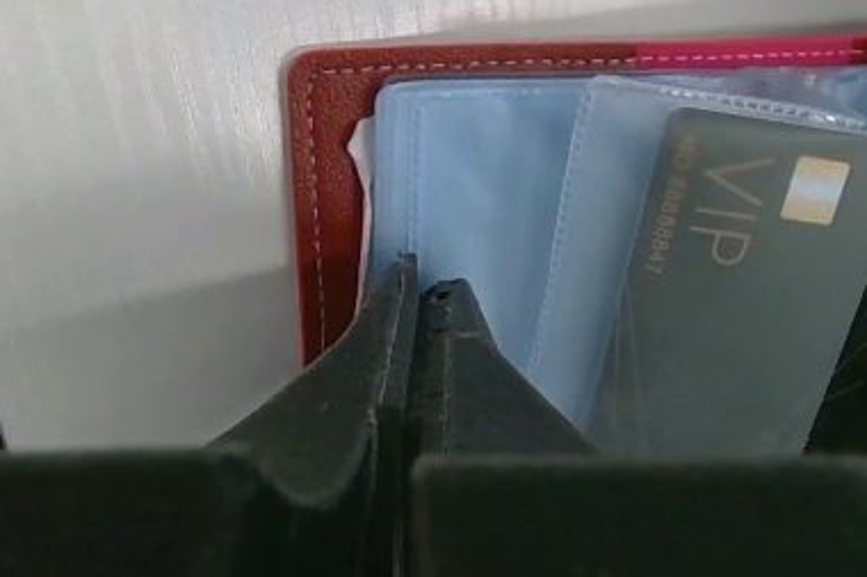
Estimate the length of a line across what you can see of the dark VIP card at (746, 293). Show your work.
Actual size ≈ 3.9 cm
Edge pixels: (630, 264), (855, 320)
Size in the image = sqrt((855 - 630)^2 + (320 - 264)^2) = 232 px
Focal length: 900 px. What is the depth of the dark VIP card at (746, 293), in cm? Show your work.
Distance = focal length * actual size / size in the image = 900 * 3.9 / 232 = 15.1 cm
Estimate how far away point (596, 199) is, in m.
0.153
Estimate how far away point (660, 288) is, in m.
0.151
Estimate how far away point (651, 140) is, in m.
0.148
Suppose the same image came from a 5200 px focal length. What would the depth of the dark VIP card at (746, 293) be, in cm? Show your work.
Distance = focal length * actual size / size in the image = 5200 * 3.9 / 232 = 87.4 cm
